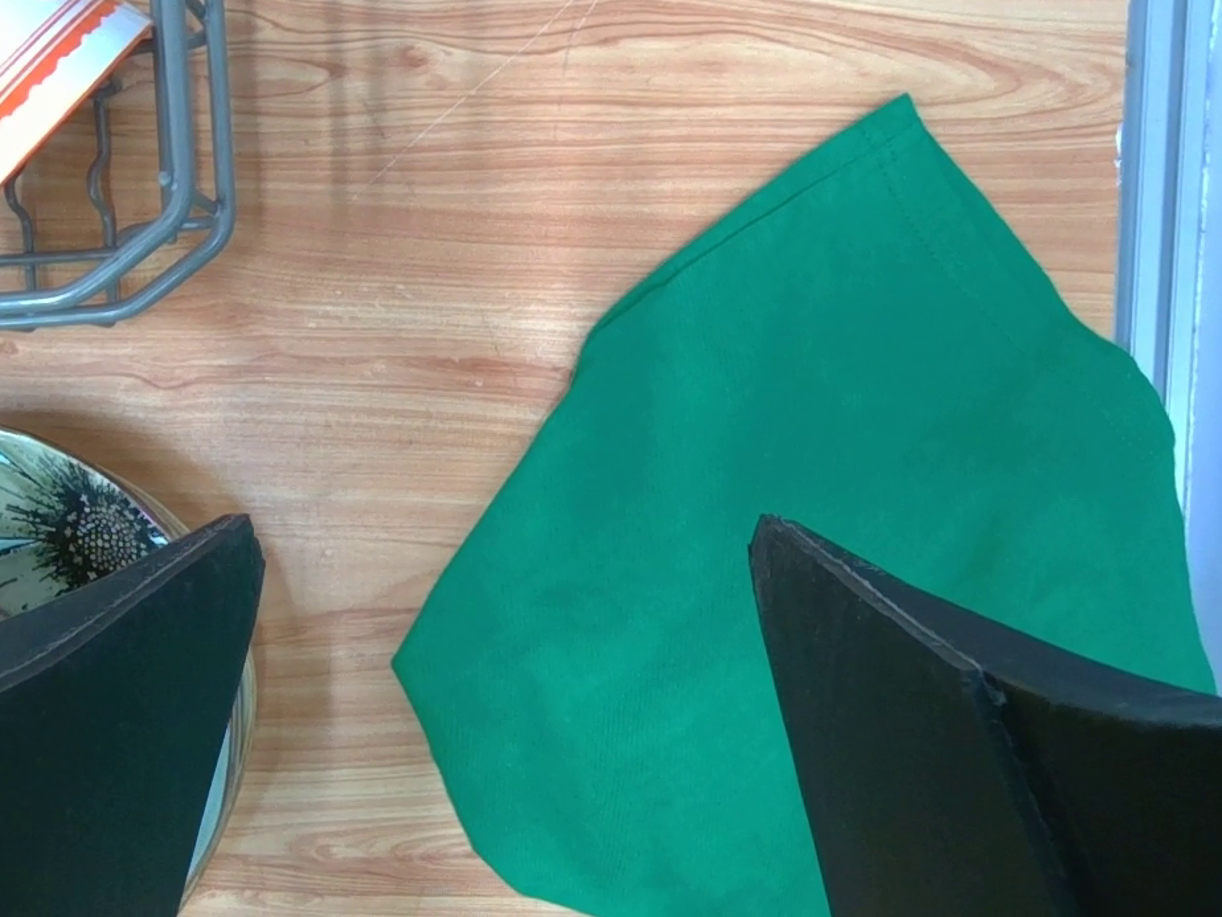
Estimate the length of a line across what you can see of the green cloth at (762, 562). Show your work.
Physical size ≈ 28.3 cm
Edge pixels: (433, 755), (1123, 353)
Apparent size = √((1123 - 433)² + (755 - 353)²) = 799 px
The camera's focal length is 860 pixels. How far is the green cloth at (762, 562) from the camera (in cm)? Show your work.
Distance = focal length · physical size / apparent size = 860 · 28.3 / 799 = 30.5 cm
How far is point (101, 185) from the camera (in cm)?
30.8
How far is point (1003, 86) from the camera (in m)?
0.312
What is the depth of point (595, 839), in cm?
28.0
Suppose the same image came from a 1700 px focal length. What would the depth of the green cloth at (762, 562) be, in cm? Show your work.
Distance = focal length · physical size / apparent size = 1700 · 28.3 / 799 = 60.2 cm
